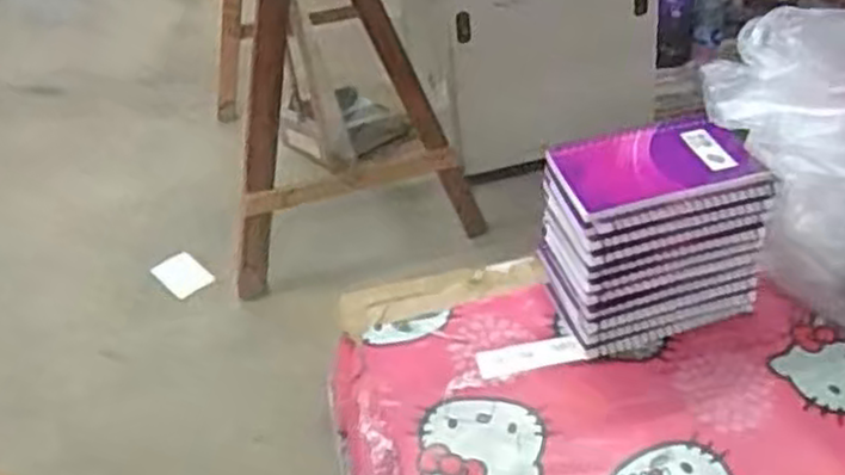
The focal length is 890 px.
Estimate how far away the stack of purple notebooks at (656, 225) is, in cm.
63.7
